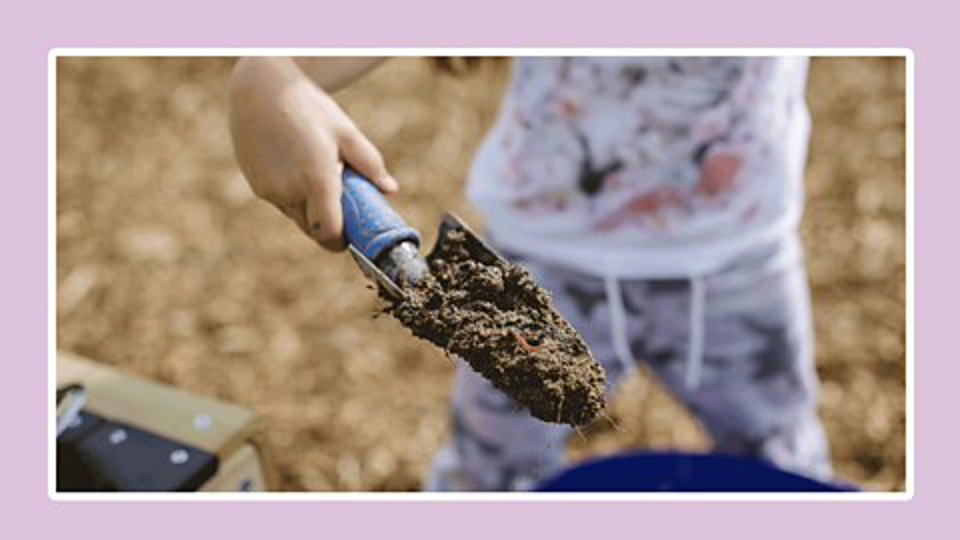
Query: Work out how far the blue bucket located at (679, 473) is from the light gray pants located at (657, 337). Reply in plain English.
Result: Looks like 13.2 centimeters.
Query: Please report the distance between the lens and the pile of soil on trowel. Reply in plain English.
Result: Maybe 47.7 centimeters.
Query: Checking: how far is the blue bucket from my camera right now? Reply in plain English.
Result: 76.0 centimeters, roughly.
